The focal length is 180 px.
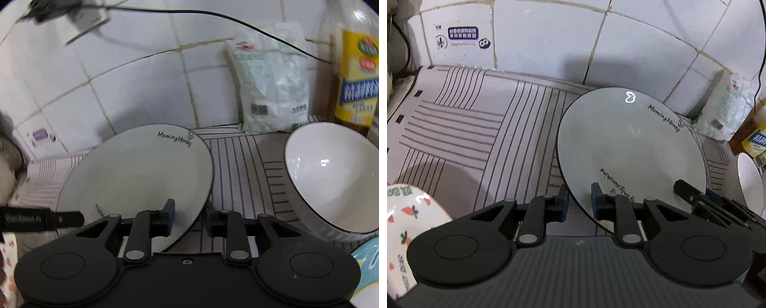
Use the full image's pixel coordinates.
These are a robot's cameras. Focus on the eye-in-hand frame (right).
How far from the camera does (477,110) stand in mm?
207

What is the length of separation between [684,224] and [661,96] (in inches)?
10.80

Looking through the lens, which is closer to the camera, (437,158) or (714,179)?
(437,158)

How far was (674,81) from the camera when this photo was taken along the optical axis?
0.251m

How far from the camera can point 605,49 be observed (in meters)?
0.222

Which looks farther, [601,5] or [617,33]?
[617,33]

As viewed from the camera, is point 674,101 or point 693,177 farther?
point 674,101

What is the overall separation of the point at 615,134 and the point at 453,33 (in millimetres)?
298

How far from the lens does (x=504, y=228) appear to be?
72 millimetres

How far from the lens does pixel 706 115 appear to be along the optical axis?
0.849ft

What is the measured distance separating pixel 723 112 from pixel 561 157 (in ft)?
0.920

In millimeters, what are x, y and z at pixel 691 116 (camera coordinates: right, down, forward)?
(234, -68, 311)

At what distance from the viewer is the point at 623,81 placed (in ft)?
0.878

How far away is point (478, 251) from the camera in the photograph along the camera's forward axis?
4.8cm

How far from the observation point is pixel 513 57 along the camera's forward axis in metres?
0.236

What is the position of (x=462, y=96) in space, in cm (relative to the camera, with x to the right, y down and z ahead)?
(-17.0, -7.7, 21.0)

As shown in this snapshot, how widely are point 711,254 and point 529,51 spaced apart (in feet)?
0.947

